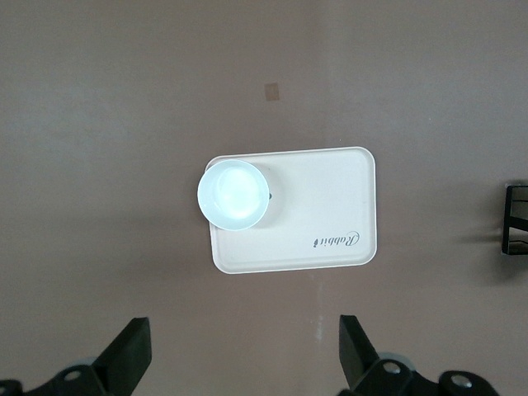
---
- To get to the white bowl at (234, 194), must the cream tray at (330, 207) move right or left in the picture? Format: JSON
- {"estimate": "left"}
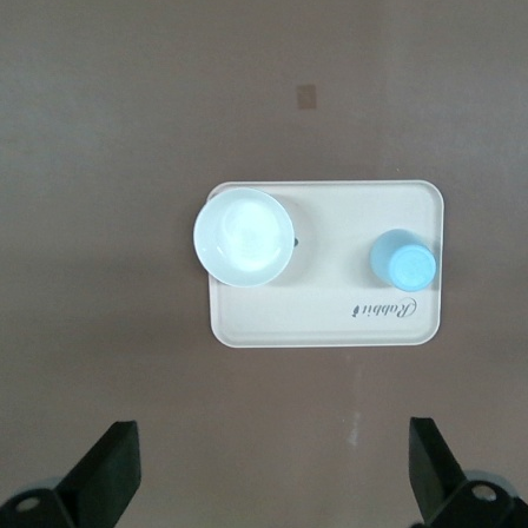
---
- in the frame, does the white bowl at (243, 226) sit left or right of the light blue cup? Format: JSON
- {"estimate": "left"}
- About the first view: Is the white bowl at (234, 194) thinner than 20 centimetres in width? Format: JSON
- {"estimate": true}
